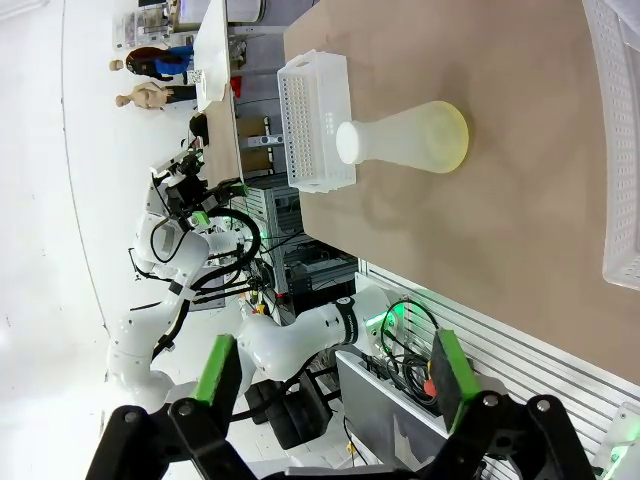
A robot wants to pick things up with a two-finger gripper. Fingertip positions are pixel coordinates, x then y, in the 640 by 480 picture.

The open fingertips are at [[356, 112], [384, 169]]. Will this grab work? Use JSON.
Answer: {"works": true}

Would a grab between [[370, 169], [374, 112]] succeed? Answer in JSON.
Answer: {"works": true}

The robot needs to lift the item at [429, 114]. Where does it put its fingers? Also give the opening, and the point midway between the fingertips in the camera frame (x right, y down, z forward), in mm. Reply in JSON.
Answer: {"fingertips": [[375, 112], [379, 170]], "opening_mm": 69, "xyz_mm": [66, -122, 415]}

